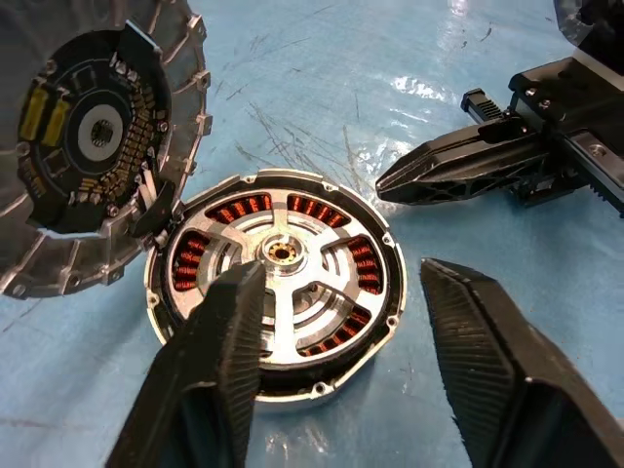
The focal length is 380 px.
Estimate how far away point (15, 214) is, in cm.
8.6
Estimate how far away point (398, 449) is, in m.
0.143
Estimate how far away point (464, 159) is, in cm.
17.7
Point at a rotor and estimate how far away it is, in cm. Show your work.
Location: (283, 283)
Edge pixels: (185, 211), (374, 356)
Span in the image = √((374 − 185)² + (356 − 211)²) = 238 px
Actual span ≈ 9.2 cm
Depth = focal length × actual span / span in the image = 380 × 9.2 / 238 = 14.7 cm
